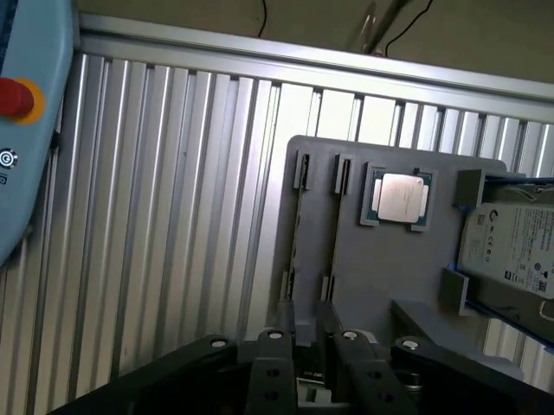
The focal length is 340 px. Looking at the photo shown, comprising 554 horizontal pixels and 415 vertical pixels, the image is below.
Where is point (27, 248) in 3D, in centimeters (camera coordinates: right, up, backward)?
(-24.3, -3.6, -32.9)

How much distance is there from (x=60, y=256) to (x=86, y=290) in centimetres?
4.1

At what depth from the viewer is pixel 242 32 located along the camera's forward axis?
1.149 meters

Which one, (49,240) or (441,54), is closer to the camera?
(49,240)

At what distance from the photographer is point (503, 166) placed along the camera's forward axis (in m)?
0.320

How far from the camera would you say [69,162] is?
0.325m

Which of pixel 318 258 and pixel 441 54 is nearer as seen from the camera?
pixel 318 258

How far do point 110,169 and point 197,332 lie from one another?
0.594ft

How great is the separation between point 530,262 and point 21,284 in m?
0.439

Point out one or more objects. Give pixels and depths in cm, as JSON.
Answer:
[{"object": "red button", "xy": [14, 98], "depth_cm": 26.0}]

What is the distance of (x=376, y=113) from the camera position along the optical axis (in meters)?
0.324

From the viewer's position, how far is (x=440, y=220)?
0.321 meters

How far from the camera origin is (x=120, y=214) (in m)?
0.329

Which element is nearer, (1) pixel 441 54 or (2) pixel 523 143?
(2) pixel 523 143

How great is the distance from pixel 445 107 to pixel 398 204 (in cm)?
10.9

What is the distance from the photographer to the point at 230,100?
32.7 cm

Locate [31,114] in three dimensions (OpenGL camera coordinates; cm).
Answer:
(-20.2, 8.0, -27.8)

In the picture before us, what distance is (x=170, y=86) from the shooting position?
1.063ft
